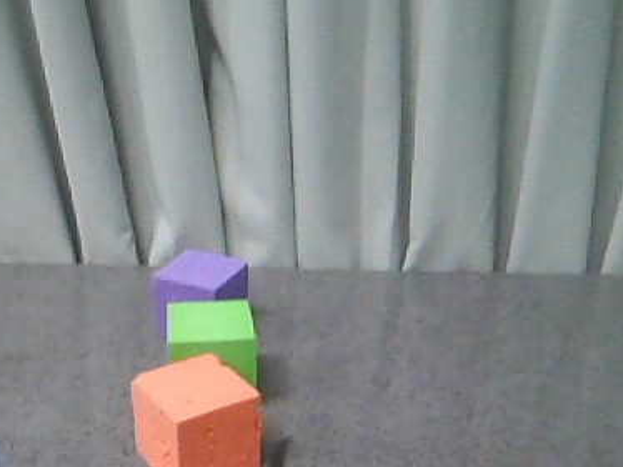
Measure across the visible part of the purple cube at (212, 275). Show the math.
Actual span ≈ 8.0 cm
Edge pixels: (155, 301), (244, 262)
Apparent span = √((244 - 155)² + (301 - 262)²) = 97 px
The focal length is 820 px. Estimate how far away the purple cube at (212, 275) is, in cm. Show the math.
Distance = focal length × actual span / apparent span = 820 × 8.0 / 97 = 67.6 cm
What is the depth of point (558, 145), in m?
0.732
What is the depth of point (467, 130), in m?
0.731
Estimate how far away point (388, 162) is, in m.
0.761
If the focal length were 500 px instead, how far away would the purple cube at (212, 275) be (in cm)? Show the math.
Distance = focal length × actual span / apparent span = 500 × 8.0 / 97 = 41.2 cm
